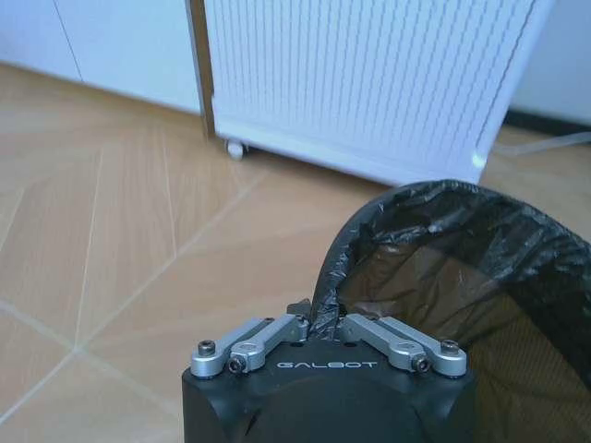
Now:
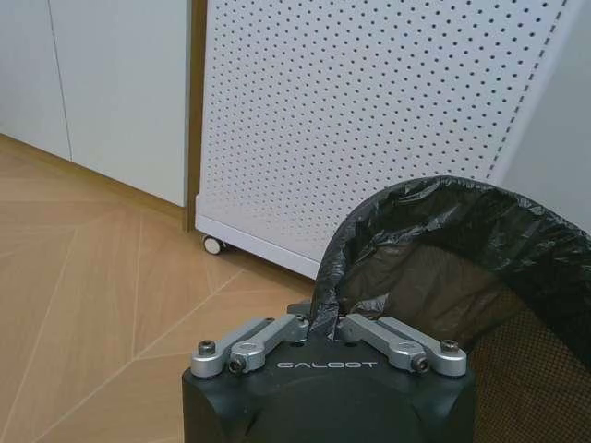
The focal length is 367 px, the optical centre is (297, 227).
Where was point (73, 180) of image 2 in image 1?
[89, 102]
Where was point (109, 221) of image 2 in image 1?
[131, 137]
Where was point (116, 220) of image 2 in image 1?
[138, 135]
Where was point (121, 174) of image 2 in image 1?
[134, 88]
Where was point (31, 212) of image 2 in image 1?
[56, 136]
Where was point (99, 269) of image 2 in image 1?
[130, 181]
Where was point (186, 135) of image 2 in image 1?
[192, 32]
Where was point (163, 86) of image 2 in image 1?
out of view
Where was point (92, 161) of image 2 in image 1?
[103, 78]
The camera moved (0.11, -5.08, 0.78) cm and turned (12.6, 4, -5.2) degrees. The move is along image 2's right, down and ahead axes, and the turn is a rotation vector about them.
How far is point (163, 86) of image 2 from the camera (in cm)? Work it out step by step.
Same point in image 1: out of view, so can't triangulate
Estimated depth: about 75.6 cm
